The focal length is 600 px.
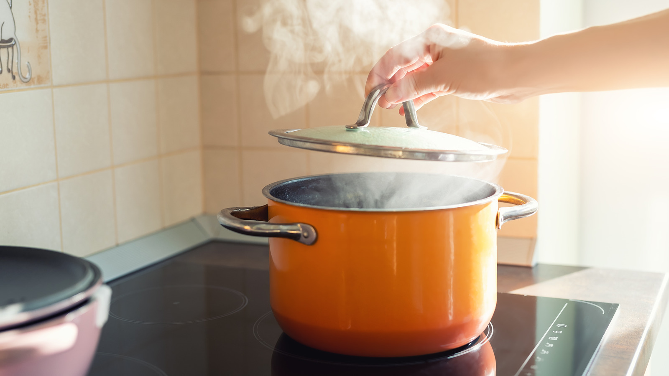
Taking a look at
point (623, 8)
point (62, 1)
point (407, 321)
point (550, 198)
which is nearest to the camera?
point (407, 321)

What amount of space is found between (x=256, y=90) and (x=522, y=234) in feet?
1.99

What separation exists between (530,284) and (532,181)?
199mm

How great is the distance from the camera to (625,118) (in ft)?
4.66

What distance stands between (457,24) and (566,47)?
0.44 m

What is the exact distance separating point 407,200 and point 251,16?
0.59 m

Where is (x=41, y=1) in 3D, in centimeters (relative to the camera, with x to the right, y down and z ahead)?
(-44, -28, 90)

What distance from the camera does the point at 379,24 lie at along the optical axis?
3.68 feet

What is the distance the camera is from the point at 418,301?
2.07ft

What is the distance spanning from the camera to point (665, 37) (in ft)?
2.01

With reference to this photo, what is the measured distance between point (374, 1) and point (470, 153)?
58 cm

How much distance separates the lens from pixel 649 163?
142 cm

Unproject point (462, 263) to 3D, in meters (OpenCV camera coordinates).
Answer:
(0.14, 0.08, 0.65)

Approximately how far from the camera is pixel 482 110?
109 centimetres

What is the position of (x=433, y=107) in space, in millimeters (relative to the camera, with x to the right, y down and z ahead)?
(186, -151, 1117)

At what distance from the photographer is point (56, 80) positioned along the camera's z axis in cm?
93

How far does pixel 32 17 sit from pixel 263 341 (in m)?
0.59

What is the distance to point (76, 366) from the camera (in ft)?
1.67

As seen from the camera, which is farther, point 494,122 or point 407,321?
point 494,122

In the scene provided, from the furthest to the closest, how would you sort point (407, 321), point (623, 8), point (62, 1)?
point (623, 8) > point (62, 1) > point (407, 321)

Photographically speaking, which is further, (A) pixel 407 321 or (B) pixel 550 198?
(B) pixel 550 198

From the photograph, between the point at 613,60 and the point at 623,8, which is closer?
the point at 613,60

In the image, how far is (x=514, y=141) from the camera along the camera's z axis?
1.08m
